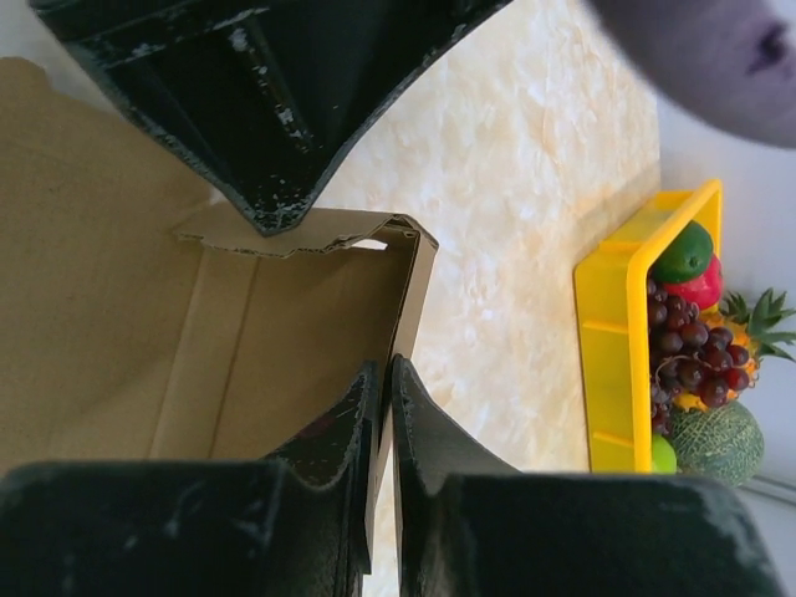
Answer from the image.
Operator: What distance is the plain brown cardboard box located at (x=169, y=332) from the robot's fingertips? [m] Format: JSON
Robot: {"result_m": 0.087}
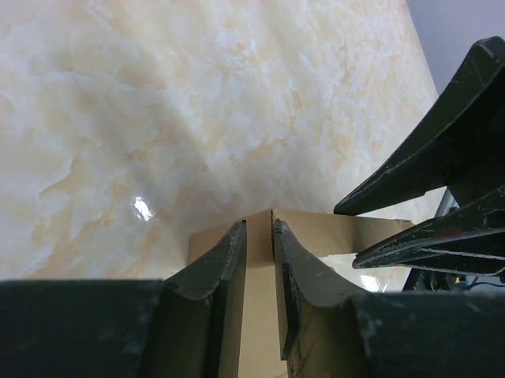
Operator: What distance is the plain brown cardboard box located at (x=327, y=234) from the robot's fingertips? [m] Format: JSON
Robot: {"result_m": 0.046}
